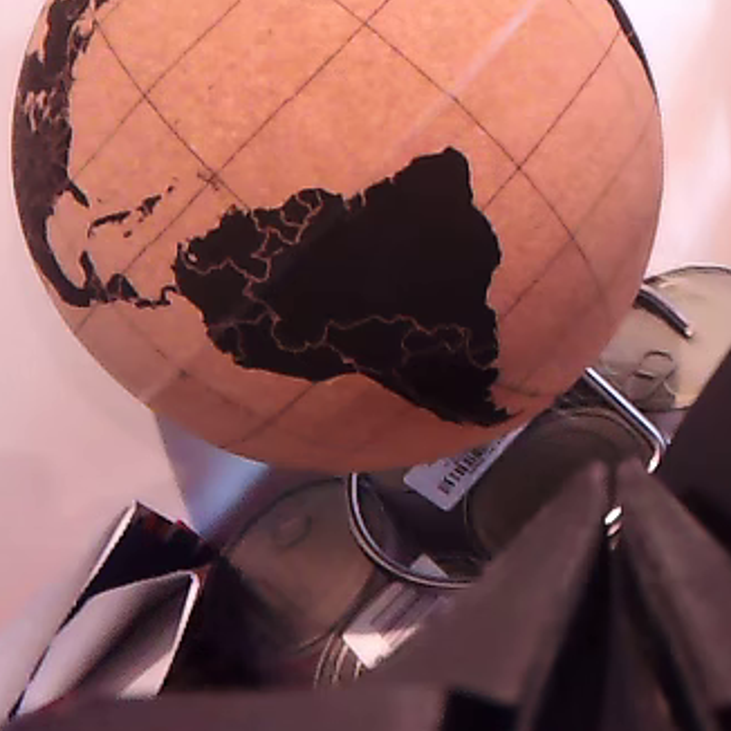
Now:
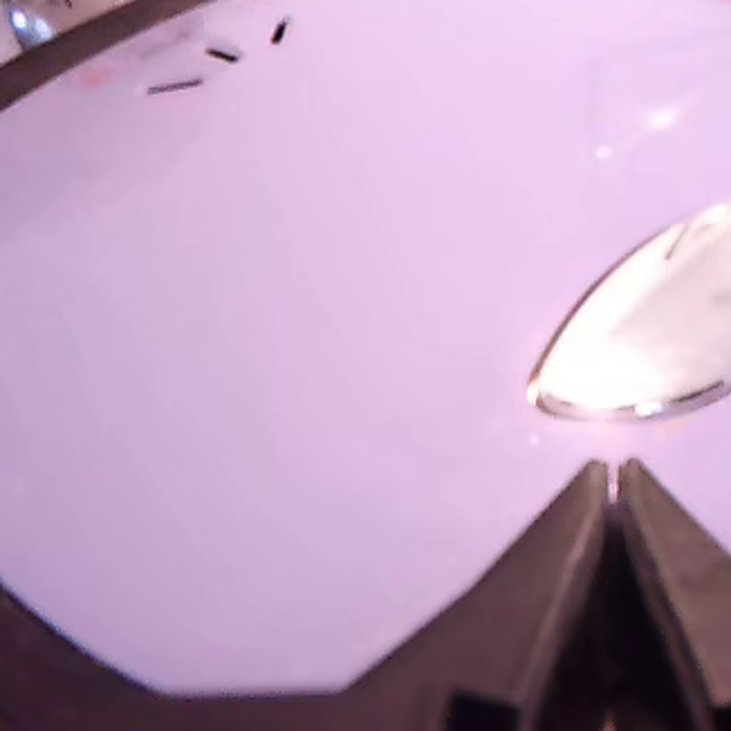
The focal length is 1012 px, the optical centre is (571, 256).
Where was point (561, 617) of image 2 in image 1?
on the gripper
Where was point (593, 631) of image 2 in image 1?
on the gripper
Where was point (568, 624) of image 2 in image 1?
on the gripper
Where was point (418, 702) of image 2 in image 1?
on the gripper
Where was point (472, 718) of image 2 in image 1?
on the gripper
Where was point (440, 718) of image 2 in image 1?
on the gripper
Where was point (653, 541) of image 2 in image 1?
on the gripper
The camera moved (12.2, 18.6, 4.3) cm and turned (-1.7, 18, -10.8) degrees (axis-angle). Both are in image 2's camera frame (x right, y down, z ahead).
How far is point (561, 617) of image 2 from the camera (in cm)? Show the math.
In image 1: it moves with the camera, so can't triangulate
Estimated depth ~ 9.1 cm
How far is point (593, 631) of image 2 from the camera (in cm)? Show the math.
In image 1: it moves with the camera, so can't triangulate
Estimated depth ~ 10.7 cm
